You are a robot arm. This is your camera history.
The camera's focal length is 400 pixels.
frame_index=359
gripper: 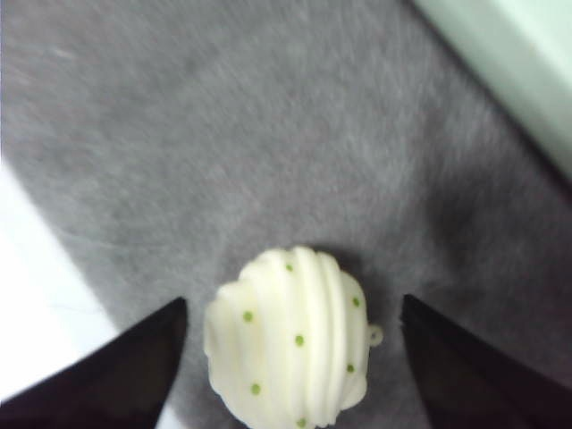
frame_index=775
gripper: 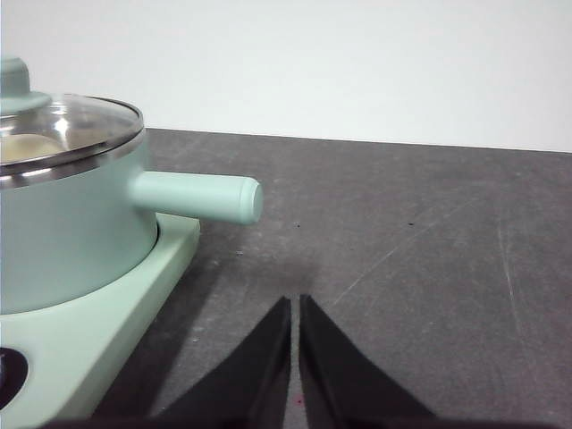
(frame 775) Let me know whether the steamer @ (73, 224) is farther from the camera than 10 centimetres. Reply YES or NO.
YES.
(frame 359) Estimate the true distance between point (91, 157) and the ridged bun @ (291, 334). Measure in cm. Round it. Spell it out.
Ten centimetres.
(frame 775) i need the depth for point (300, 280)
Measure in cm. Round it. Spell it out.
Thirty-six centimetres.
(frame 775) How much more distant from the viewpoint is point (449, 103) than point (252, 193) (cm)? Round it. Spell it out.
Forty-two centimetres.
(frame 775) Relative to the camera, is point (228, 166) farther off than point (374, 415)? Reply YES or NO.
YES.
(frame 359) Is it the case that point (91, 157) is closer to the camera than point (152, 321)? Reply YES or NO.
NO.
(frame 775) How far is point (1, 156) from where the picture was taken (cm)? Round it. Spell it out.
Twenty-two centimetres.
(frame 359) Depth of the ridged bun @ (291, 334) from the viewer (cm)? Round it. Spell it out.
Eleven centimetres.
